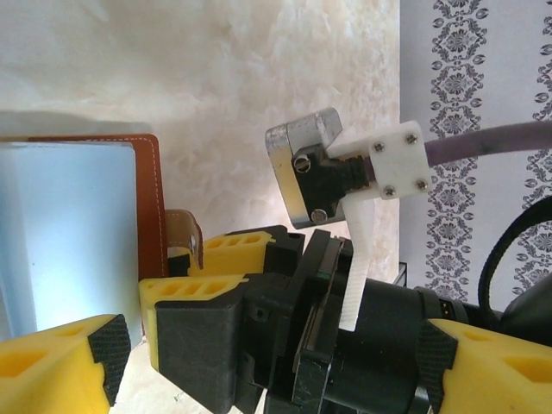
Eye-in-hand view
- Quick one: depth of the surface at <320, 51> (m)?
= 0.311
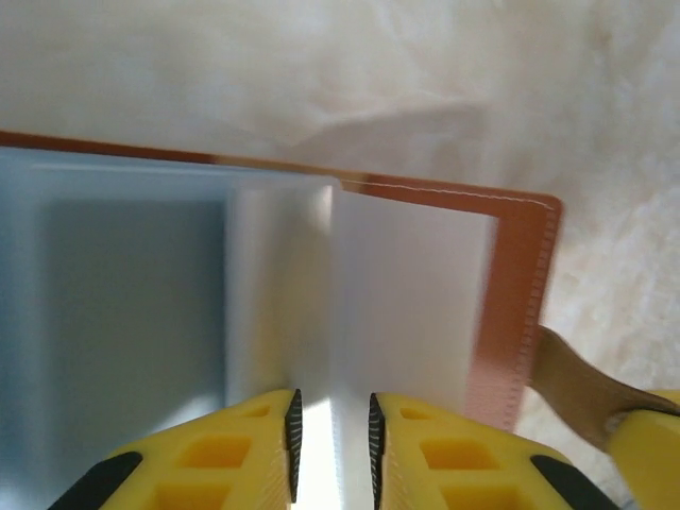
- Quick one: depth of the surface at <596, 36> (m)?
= 0.189
